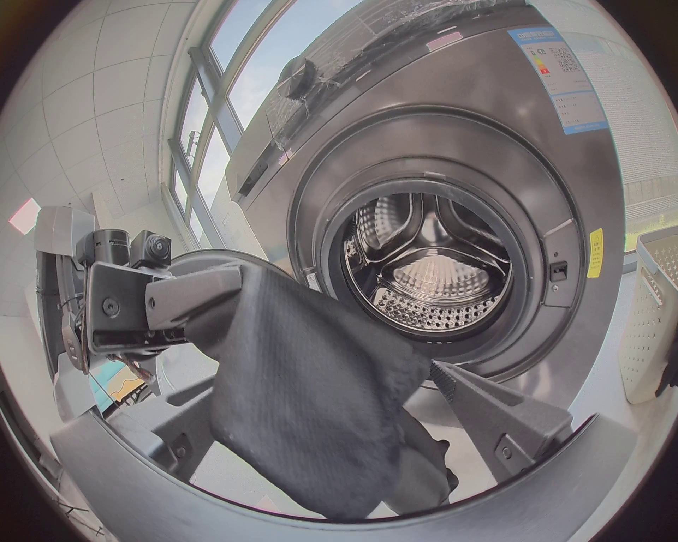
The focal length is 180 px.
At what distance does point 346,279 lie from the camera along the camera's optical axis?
0.391m

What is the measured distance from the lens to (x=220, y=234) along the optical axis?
2.187 meters

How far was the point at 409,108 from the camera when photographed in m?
0.138

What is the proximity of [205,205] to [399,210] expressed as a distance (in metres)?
2.789

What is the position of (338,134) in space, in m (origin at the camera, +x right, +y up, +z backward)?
(-0.002, 0.163, -0.189)

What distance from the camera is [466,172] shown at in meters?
0.148

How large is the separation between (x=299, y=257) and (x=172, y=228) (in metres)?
4.173

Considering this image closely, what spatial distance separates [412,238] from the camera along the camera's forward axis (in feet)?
1.655

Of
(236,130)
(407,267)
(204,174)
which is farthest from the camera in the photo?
(204,174)

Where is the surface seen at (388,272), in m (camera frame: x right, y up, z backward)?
(0.166, -0.007, -0.621)

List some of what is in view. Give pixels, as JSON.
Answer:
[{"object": "cloth", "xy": [310, 394]}]

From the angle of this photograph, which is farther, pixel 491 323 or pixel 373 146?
pixel 491 323

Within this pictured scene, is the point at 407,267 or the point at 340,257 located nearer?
the point at 340,257

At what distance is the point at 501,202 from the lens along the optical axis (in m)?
0.140

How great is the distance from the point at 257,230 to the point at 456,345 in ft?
1.531

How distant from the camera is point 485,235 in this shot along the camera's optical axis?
388 mm

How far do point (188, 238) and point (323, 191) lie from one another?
13.537 ft

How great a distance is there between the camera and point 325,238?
0.961 feet
